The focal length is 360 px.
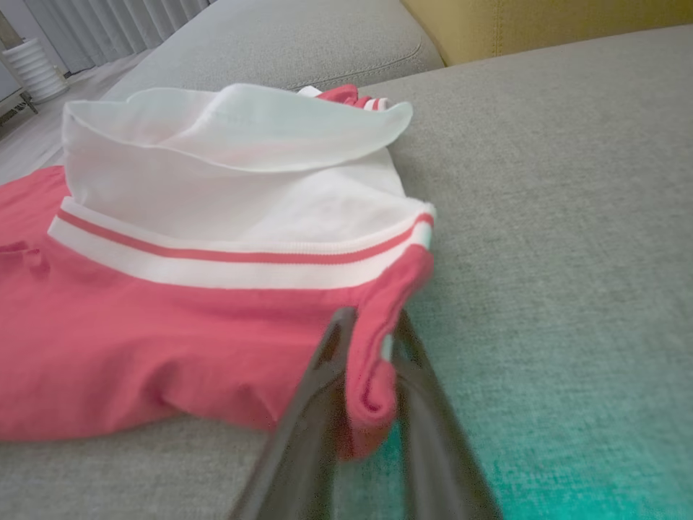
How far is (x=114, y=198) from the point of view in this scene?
143 mm

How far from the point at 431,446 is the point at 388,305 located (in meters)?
0.036

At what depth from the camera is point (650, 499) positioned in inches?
2.45

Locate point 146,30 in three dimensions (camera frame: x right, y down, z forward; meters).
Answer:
(-1.689, -1.933, 3.178)

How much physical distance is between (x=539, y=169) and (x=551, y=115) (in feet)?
0.162

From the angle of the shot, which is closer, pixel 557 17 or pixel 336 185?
pixel 336 185

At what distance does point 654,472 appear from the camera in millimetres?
65

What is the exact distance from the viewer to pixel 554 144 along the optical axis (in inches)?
5.88

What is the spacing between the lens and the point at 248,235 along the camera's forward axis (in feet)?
0.415

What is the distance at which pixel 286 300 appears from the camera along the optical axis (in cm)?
10.5

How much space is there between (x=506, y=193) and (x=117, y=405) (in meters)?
0.143

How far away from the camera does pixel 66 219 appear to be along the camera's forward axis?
0.144 m

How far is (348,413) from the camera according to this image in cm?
7.1

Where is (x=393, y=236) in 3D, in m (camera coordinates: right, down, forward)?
(0.014, -0.007, 0.107)

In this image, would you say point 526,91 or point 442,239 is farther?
point 526,91

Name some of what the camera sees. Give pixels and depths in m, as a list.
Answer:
- yellow cushion (553,22): 0.350 m

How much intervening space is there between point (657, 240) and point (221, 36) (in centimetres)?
65.6

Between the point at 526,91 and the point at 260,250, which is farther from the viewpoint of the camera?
the point at 526,91
